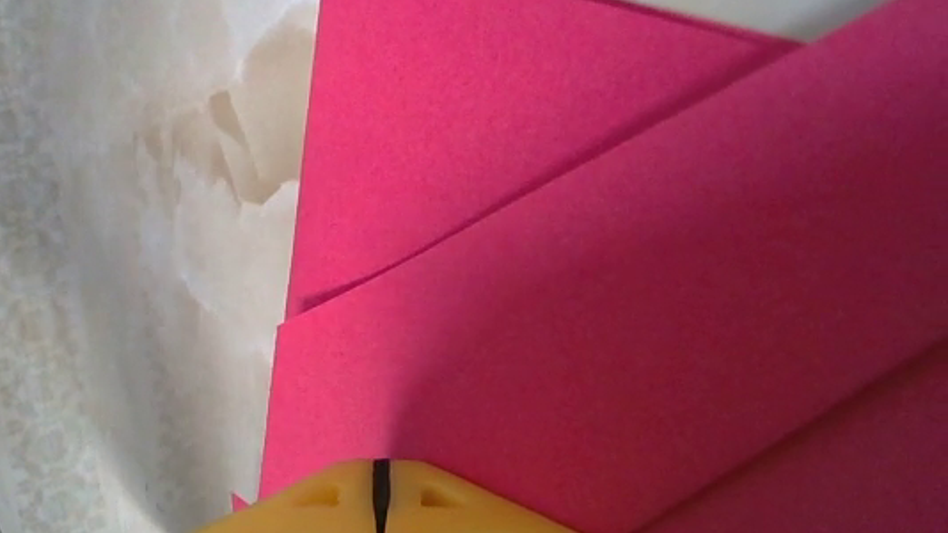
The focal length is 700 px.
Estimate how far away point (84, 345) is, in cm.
23.1
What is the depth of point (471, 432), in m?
0.083
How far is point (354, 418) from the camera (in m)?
0.102
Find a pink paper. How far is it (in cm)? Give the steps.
Location: (606, 343)
Endpoints: (570, 170), (730, 469)
Size in pixels = √((730 − 570)² + (469 − 170)²) = 339 px
Actual size ≈ 3.0 cm
Depth = focal length × actual size / size in pixels = 700 × 3.0 / 339 = 6.2 cm
